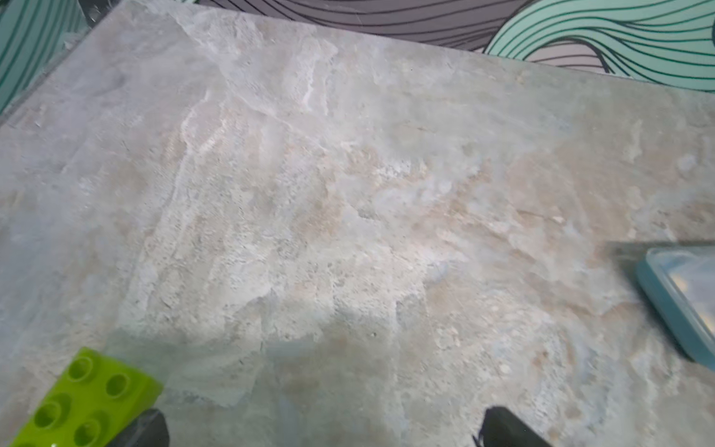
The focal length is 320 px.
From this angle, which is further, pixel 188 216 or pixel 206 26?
pixel 206 26

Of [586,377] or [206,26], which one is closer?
[586,377]

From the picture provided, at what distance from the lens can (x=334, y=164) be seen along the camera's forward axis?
0.238m

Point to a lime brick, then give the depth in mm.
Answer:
(71, 431), 107 mm

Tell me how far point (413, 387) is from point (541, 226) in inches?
5.78

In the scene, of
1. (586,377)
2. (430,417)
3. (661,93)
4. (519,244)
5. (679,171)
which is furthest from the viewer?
(661,93)

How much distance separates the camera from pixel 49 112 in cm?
22.4

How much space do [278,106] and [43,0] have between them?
254mm

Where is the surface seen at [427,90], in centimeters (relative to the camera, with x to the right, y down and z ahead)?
(6.4, -11.7, 31.8)

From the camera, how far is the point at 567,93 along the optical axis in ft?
1.157

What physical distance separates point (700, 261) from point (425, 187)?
7.08 inches

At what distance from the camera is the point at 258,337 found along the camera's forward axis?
15.7cm

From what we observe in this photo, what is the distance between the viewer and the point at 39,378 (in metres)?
0.128

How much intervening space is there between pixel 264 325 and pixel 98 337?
0.080 metres

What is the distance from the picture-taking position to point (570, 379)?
0.573 ft

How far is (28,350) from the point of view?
13.3cm

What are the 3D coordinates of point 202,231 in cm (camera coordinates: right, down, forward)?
(-9.5, 0.5, 18.6)

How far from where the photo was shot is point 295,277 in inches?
7.11
